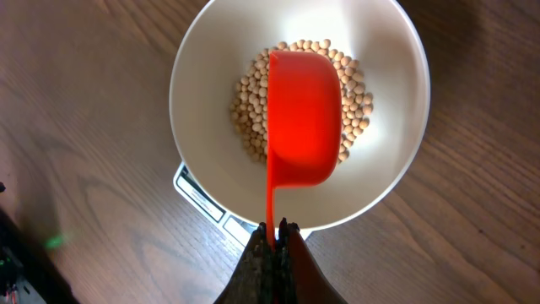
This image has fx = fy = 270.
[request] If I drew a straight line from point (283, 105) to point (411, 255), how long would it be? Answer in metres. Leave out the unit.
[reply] 0.235
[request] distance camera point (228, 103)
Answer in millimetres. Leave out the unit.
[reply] 239
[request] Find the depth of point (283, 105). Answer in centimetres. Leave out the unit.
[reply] 8.9
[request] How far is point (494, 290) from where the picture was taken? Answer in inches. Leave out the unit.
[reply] 9.2
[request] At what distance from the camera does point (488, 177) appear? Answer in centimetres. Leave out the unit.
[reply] 22.6
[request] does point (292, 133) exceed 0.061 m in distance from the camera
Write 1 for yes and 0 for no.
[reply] 1
